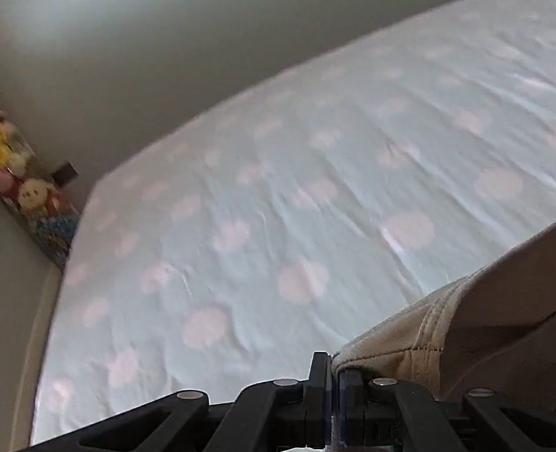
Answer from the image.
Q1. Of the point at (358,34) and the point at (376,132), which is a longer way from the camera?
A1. The point at (358,34).

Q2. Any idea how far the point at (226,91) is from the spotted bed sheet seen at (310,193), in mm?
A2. About 1466 mm.

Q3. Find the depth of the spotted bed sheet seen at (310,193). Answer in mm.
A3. About 727 mm.

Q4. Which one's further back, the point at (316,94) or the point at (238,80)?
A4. The point at (238,80).

